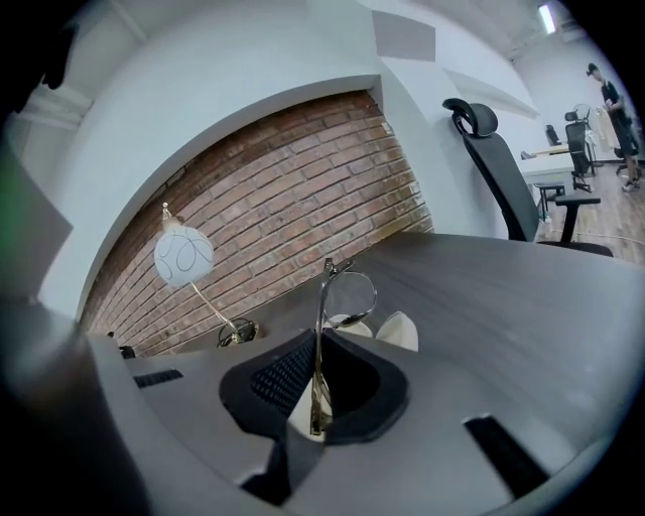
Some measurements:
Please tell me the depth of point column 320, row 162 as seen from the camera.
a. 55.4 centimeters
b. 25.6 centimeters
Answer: a.
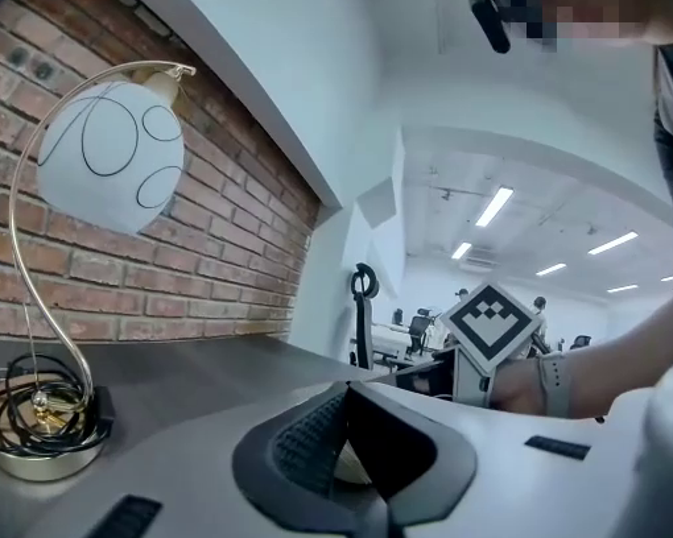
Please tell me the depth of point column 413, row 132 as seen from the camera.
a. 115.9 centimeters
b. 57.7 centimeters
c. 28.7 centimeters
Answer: a.
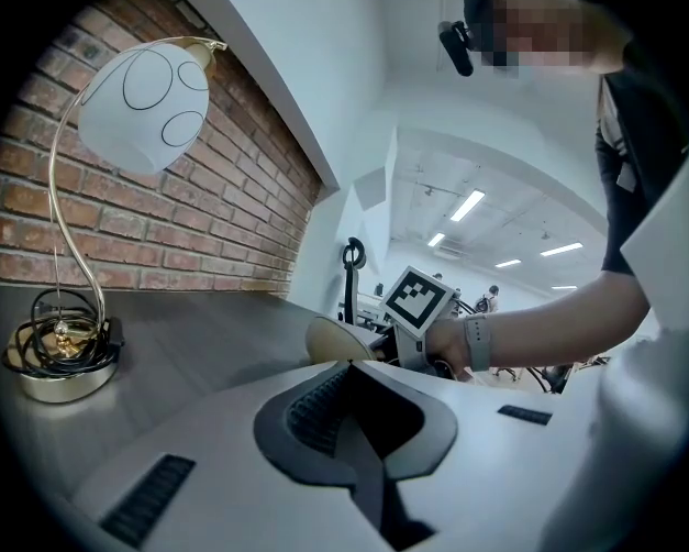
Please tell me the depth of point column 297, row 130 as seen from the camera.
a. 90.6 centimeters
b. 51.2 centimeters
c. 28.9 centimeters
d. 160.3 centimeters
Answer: b.
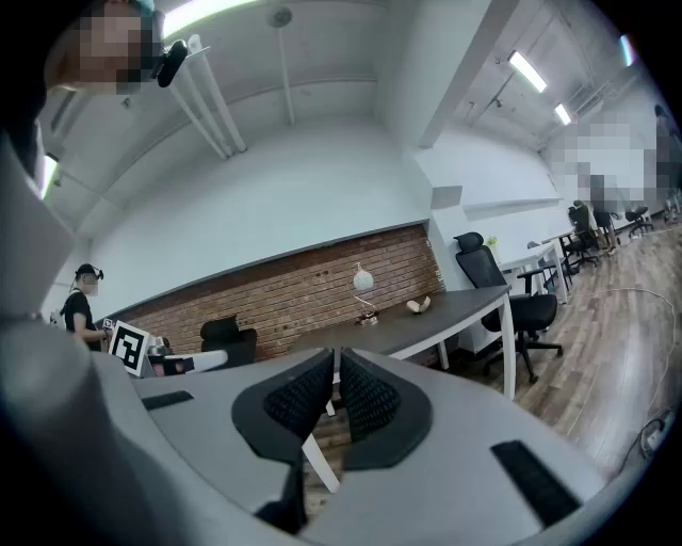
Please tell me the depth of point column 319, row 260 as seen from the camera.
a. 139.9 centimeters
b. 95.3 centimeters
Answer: a.
